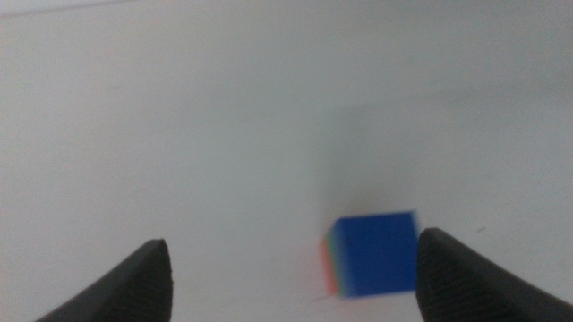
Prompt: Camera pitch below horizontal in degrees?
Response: 70 degrees

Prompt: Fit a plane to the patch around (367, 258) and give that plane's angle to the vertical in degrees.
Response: 89 degrees

